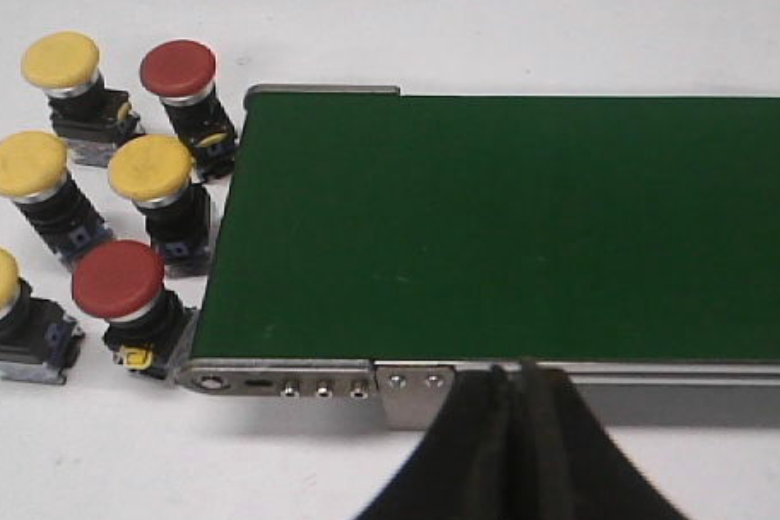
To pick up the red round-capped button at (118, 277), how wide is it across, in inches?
1.5 inches.
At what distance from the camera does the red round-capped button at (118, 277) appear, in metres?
0.361 metres.
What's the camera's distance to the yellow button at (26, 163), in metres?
0.395 metres.
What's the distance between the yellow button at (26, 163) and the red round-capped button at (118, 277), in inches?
3.4 inches.
